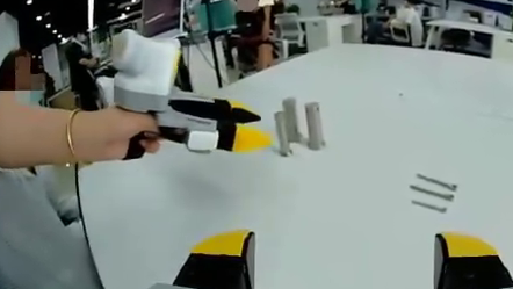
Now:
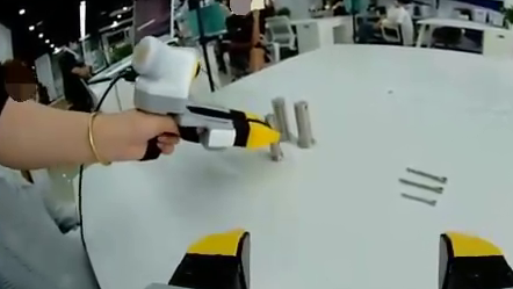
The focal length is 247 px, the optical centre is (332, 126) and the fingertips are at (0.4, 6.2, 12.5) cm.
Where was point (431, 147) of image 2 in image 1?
[440, 153]
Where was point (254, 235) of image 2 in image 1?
[259, 234]
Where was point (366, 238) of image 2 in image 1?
[374, 244]
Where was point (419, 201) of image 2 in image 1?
[429, 208]
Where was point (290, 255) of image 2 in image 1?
[297, 257]
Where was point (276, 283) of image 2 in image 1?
[280, 283]
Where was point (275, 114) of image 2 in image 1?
[286, 114]
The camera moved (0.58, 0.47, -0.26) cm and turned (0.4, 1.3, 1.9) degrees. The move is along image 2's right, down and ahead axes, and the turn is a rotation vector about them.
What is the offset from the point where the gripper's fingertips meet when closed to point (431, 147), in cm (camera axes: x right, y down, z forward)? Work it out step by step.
Match in image 1: (440, 153)
Lens distortion: small
Without the rotation = (440, 153) rotated by (-0.4, -1.3, -1.9) degrees = (434, 151)
Parallax in y = 151 - 147 = 4 px, too small to triangulate
Estimated depth: about 32.1 cm
Right of the camera: about 13.6 cm
Down from the camera: about 3.0 cm
From the fingertips = (right, down, depth) - fingertips = (13.6, 3.0, 32.1) - (0.4, 6.2, 12.5) = (13.2, -3.2, 19.6) cm
Between the fingers? no
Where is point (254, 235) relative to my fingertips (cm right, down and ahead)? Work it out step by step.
Match in image 1: (259, 234)
Lens distortion: too large to triangulate
Estimated depth: about 21.4 cm
Right of the camera: about -7.5 cm
Down from the camera: about 10.5 cm
From the fingertips = (right, down, depth) - fingertips = (-7.5, 10.5, 21.4) - (0.4, 6.2, 12.5) = (-7.9, 4.3, 8.9) cm
Between the fingers? no
